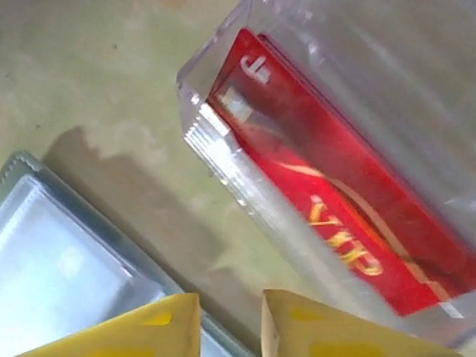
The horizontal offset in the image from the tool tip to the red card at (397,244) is 5 centimeters to the right.
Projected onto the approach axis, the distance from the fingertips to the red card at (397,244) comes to 4 centimeters.
